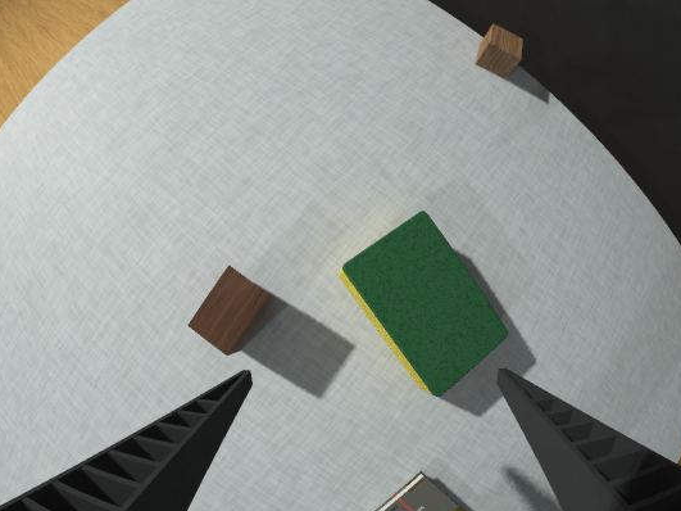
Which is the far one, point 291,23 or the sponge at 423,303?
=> point 291,23
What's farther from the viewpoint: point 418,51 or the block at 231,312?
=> point 418,51
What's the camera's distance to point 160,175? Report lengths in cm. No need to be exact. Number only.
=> 27
